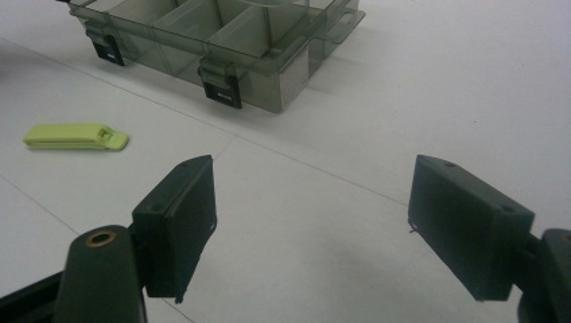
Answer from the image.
Question: Sanity check: how long is the clip really?
Answer: 6.4 centimeters.

